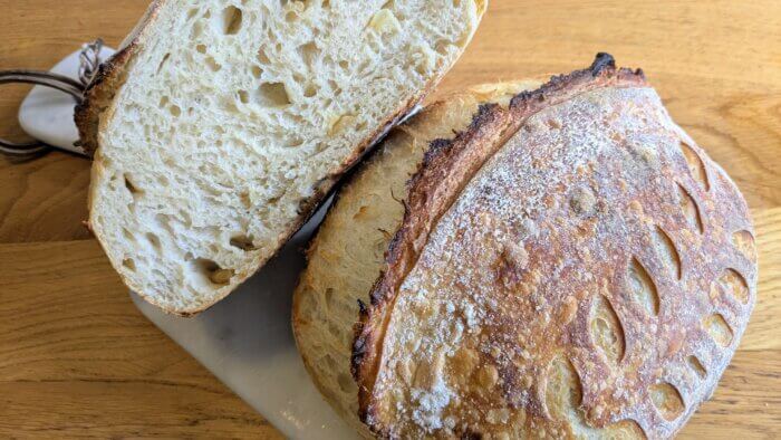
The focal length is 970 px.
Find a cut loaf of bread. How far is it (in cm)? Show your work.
Location: (534, 273)
Edge pixels: (297, 336), (749, 216)
Span in the image = sqrt((749 - 297)^2 + (336 - 216)^2) = 468 px
True span ≈ 19.0 cm
Depth = focal length * true span / span in the image = 970 * 19.0 / 468 = 39.4 cm
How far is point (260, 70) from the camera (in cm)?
41.1
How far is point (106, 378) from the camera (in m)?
0.46
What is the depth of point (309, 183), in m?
0.43
